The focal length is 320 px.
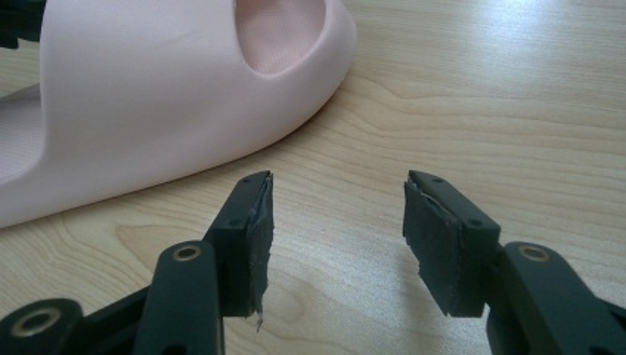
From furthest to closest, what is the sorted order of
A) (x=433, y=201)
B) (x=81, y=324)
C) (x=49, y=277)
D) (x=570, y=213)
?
1. (x=49, y=277)
2. (x=570, y=213)
3. (x=433, y=201)
4. (x=81, y=324)

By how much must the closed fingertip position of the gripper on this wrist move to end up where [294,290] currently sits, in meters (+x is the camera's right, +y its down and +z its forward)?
(-0.016, 0.038, 0.013)

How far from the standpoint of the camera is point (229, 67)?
0.14 metres

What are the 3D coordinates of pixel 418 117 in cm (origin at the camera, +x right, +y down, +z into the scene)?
(5.4, -3.0, 16.4)

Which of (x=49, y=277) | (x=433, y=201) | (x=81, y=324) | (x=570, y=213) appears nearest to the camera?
(x=81, y=324)

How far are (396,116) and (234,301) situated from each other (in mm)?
128

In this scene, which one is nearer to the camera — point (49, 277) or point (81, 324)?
point (81, 324)

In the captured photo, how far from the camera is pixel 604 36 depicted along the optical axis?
17.5cm

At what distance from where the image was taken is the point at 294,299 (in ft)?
0.41

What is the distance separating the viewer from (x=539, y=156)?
140 mm

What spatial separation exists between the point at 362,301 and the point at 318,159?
71mm

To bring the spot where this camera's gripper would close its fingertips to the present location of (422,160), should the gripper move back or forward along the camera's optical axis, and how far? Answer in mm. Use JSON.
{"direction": "forward", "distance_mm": 36}

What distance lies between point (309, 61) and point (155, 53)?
0.216 feet

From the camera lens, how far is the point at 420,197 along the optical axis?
8.9 cm

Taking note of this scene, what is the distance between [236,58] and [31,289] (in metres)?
0.14

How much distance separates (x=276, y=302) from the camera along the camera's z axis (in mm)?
124

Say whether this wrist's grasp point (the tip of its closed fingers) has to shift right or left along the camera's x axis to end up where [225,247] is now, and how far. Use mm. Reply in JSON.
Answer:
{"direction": "left", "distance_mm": 28}

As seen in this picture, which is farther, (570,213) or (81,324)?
(570,213)

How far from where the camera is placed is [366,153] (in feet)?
0.52

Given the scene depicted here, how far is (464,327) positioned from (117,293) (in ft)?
0.46

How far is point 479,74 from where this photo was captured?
17.4 centimetres

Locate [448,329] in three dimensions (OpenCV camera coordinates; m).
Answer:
(0.046, 0.052, 0.109)

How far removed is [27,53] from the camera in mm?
287

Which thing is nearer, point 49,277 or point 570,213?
point 570,213

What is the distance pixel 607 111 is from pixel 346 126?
120 mm

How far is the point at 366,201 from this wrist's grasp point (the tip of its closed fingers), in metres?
0.03

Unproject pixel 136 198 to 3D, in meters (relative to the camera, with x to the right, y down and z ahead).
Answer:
(-0.092, 0.011, 0.167)
